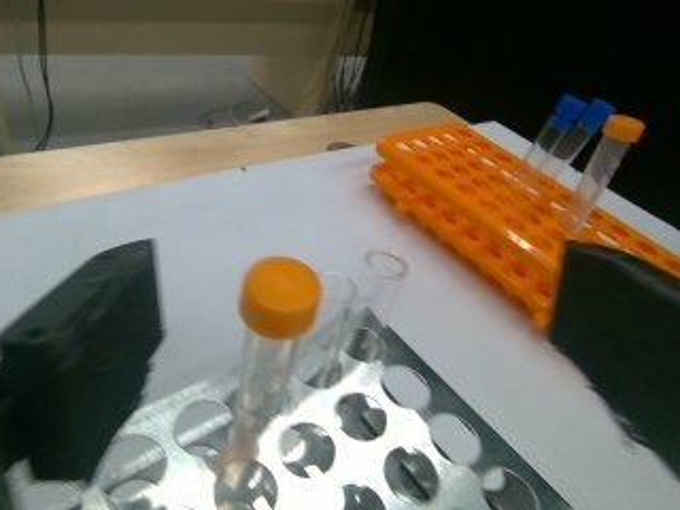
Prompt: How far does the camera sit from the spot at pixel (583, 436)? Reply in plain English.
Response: The image puts the spot at pixel (583, 436) at a depth of 27.4 centimetres.

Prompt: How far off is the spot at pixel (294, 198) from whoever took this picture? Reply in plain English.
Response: The camera is separated from the spot at pixel (294, 198) by 37.8 centimetres.

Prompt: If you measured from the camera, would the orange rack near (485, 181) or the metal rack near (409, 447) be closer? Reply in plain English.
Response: Looking at the orange rack near (485, 181) and the metal rack near (409, 447), the camera sits closer to the metal rack.

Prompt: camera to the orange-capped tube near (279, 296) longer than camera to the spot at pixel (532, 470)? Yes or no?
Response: No.

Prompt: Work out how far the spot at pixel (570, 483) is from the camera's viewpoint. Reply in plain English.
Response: The range from the camera to the spot at pixel (570, 483) is 24.8 centimetres.

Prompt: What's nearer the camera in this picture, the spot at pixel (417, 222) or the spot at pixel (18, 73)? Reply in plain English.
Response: Looking at the spot at pixel (417, 222) and the spot at pixel (18, 73), what sits nearer the lens is the spot at pixel (417, 222).

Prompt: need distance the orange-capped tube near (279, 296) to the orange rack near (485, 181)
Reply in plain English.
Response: The distance separating the orange-capped tube near (279, 296) and the orange rack near (485, 181) is roughly 30.3 centimetres.

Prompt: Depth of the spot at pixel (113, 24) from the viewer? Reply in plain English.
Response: Along the camera's viewing axis, the spot at pixel (113, 24) is 129.5 centimetres out.

